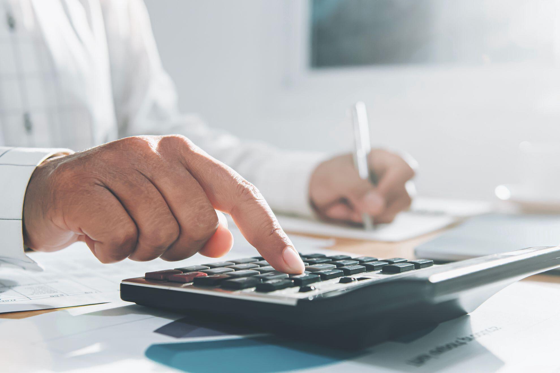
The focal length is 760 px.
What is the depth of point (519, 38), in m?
1.00
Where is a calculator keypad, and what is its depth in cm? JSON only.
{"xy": [284, 282], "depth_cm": 37.7}
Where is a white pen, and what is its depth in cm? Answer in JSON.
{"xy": [362, 151], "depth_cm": 72.0}
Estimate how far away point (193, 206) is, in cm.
43.4
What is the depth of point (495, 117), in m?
0.98
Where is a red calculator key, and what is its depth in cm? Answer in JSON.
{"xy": [186, 277], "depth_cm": 39.8}
